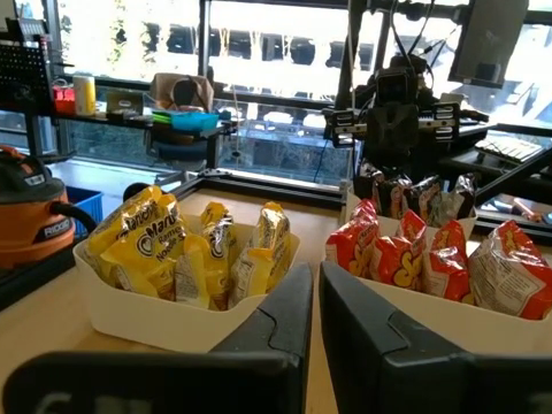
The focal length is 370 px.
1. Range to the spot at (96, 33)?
That's 3.347 m.
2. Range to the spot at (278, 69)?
That's 3.305 m.
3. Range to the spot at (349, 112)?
That's 0.583 m.
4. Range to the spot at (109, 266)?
That's 0.316 m.
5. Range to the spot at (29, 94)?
That's 2.170 m.
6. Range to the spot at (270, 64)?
That's 3.305 m.
